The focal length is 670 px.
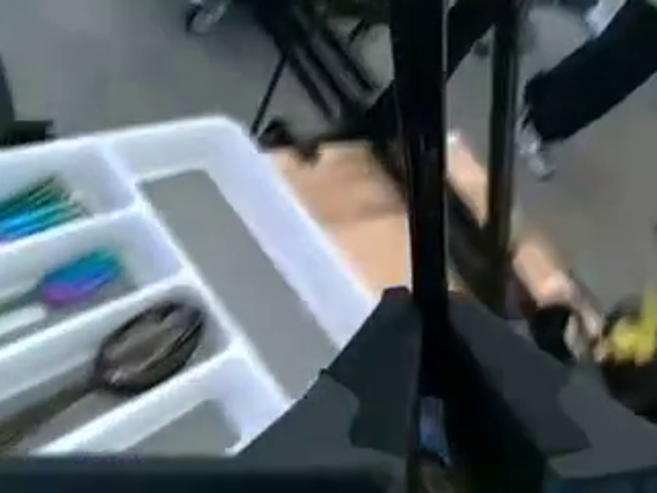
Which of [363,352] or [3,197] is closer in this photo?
[363,352]

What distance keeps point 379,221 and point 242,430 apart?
0.292m

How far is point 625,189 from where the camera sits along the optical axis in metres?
3.005

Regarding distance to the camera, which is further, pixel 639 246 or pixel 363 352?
pixel 639 246

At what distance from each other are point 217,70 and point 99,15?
347mm

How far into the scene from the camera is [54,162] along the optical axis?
0.449 metres

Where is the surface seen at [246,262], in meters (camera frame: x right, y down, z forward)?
(-0.064, 0.013, 0.541)

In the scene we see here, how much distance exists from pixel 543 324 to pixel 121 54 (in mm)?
1451

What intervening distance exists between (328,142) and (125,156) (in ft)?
0.880

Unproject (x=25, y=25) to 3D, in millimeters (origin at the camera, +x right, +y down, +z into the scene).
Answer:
(-746, -548, 1655)

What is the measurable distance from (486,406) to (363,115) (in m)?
0.698

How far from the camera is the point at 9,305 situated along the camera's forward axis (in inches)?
16.35

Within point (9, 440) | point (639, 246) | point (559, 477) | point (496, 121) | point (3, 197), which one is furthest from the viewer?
point (639, 246)

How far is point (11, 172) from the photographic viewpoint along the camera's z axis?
0.429 metres

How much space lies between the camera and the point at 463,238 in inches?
27.93

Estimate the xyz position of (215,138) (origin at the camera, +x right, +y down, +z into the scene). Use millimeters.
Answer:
(-93, -91, 559)

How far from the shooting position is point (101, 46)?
68.75 inches

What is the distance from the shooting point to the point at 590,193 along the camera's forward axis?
2.799 m

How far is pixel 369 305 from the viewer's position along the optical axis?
519 millimetres

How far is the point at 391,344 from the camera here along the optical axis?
0.083 meters

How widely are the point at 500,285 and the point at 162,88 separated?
1.340 m

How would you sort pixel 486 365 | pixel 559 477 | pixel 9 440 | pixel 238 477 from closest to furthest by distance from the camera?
pixel 238 477 < pixel 559 477 < pixel 486 365 < pixel 9 440
